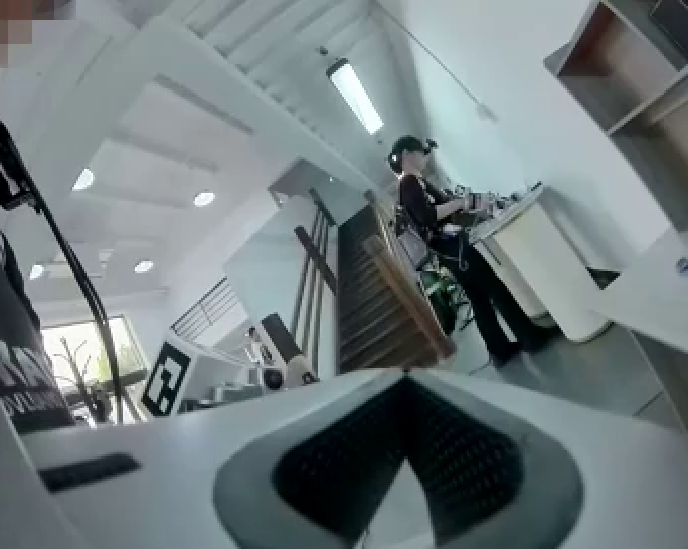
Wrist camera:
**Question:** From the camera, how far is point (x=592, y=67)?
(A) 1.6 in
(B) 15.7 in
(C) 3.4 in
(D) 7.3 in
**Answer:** B

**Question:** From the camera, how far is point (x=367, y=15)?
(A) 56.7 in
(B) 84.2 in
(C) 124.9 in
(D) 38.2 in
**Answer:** A

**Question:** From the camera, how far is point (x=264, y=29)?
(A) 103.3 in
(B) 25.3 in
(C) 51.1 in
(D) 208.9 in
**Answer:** C

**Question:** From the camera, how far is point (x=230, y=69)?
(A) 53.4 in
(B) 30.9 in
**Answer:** A

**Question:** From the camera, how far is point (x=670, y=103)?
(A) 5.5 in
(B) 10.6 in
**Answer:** B

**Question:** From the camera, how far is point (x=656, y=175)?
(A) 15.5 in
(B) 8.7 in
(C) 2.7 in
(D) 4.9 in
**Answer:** A

